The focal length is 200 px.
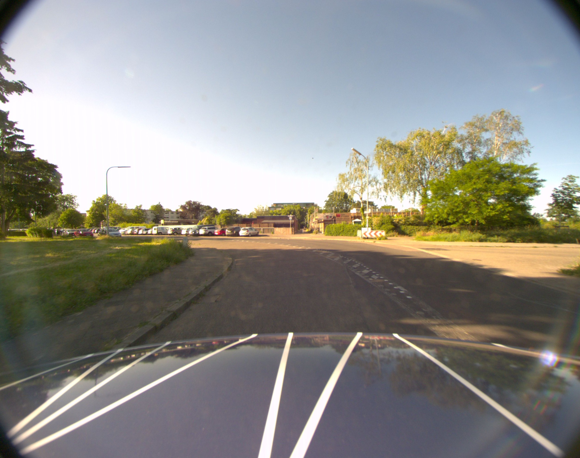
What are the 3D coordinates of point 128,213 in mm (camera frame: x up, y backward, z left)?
(5939, -69142, 55379)

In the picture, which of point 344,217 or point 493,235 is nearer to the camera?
point 493,235

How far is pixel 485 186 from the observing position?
1408cm

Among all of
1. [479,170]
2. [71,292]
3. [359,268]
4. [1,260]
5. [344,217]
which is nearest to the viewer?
[71,292]

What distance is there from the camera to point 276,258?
1049 centimetres

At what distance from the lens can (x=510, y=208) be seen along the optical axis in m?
14.1

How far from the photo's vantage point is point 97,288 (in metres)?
4.77

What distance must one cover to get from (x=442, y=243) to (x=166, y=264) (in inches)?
712

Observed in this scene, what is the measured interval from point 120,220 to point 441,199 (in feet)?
287

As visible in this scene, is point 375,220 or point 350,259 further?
point 375,220

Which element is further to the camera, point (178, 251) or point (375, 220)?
point (375, 220)

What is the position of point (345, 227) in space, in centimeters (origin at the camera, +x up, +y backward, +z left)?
(56, -2682, -720)

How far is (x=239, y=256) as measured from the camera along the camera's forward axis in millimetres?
11941

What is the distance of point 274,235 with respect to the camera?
106ft

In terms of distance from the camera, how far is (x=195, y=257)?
35.4 feet

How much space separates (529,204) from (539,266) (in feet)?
37.7

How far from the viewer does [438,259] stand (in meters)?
9.29

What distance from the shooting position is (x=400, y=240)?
1808cm

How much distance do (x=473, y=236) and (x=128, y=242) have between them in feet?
92.6

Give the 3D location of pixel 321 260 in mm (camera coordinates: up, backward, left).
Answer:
(-1334, -9379, -1396)

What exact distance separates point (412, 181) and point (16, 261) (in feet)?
89.0

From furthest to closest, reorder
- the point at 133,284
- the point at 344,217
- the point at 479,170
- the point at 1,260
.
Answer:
the point at 344,217
the point at 479,170
the point at 1,260
the point at 133,284

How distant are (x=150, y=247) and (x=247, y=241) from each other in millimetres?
10444
